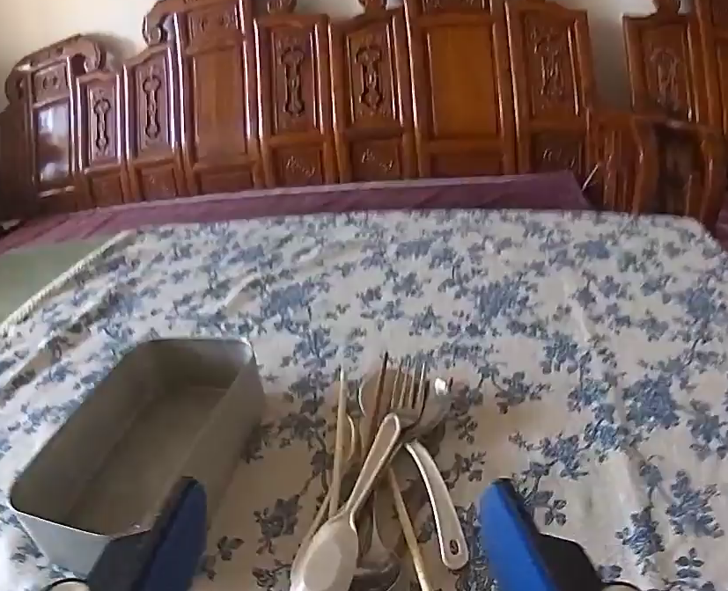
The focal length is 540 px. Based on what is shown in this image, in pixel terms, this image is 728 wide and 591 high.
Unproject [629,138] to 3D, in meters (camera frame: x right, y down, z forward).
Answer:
(0.501, -0.308, 0.912)

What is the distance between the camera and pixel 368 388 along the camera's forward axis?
1.310 feet

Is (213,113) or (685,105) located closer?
(685,105)

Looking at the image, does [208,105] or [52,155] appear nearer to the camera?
[208,105]

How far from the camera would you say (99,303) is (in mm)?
659

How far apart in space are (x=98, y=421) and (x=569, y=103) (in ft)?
4.346

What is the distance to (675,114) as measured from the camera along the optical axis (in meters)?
1.222

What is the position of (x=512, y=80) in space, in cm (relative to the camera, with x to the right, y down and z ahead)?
(39.0, -57.3, 131.6)

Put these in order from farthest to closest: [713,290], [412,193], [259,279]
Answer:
1. [412,193]
2. [259,279]
3. [713,290]

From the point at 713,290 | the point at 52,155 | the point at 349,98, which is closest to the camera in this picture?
the point at 713,290

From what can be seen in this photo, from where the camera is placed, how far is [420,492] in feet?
1.097

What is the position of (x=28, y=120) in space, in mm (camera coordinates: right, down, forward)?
(-1260, -709, 1711)

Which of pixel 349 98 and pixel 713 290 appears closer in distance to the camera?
pixel 713 290

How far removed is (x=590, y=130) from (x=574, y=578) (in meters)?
1.377

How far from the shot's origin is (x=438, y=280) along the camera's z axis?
2.017 feet

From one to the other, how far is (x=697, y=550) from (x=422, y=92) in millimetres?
1326

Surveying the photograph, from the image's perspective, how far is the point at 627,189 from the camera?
0.923 meters

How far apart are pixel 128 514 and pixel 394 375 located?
0.731 feet

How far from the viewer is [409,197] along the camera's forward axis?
127.7cm

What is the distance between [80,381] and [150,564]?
1.629 ft

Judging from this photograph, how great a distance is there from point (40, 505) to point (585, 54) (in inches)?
57.94

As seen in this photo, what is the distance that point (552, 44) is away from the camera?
49.91 inches

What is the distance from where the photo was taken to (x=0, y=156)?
177.1 centimetres
